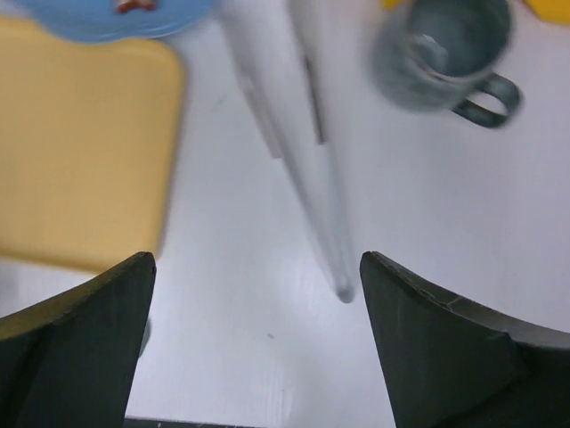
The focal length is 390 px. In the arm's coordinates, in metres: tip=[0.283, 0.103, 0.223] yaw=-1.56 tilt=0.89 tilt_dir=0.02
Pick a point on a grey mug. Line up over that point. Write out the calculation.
Grey mug: at (442, 42)
Where the gripper would land: (261, 234)
Error right in the image ~ 0.165 m
Error up in the image ~ 0.175 m
Image right, in the arm's axes = (cos(yaw), sin(yaw)) = (cos(-1.56), sin(-1.56)) = (0.011, -1.000)
Image up, in the arm's axes = (-sin(yaw), cos(yaw)) = (1.000, 0.011)
Move = error right * image right + error up * image up = 0.165 * (0.011, -1.000) + 0.175 * (1.000, 0.011) = (0.177, -0.163) m
New position = tip + move = (0.283, 0.103) + (0.177, -0.163) = (0.460, -0.060) m
Distance to move = sqrt(0.177**2 + (-0.163)**2) = 0.241 m
Lined up already (within 0.02 m)? 0.241 >= 0.02, so no
